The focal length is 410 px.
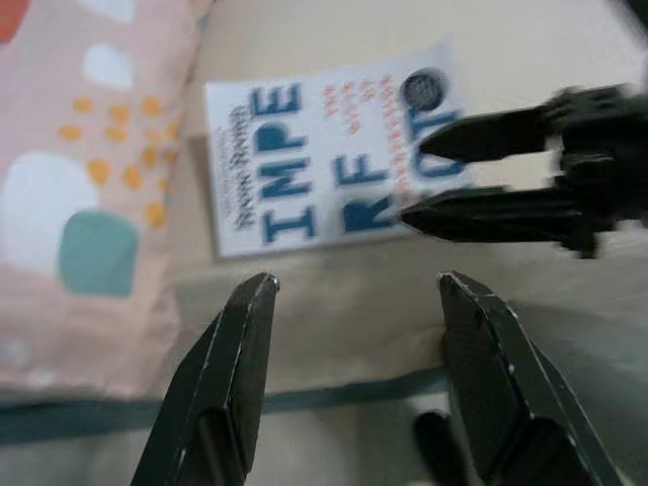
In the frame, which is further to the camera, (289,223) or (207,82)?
(207,82)

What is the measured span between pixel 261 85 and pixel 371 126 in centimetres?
11.2

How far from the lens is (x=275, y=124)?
1.158 ft

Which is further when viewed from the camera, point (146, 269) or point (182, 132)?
point (182, 132)

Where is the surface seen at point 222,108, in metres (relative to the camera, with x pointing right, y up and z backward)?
(-0.091, 0.117, -0.364)

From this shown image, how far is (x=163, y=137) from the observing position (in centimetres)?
31.8

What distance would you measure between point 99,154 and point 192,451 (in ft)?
0.788

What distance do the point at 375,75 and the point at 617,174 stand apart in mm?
271

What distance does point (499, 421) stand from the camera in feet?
0.244

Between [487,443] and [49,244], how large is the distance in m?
0.224

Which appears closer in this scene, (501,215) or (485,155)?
(501,215)

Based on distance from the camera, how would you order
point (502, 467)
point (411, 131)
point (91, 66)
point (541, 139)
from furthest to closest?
1. point (411, 131)
2. point (91, 66)
3. point (541, 139)
4. point (502, 467)

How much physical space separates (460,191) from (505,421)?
5.41 inches

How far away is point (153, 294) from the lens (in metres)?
0.259

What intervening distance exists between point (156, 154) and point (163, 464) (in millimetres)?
279

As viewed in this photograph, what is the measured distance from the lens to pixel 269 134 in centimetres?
34.7

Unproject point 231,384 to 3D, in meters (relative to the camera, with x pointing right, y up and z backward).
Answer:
(-0.016, -0.024, -0.071)

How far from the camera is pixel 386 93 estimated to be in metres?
0.374

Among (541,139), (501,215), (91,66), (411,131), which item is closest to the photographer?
(501,215)

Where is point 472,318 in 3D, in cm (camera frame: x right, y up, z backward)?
(3.2, -1.6, -9.0)

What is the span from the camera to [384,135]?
0.343 m

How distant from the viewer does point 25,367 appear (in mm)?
212

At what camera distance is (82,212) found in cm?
23.2
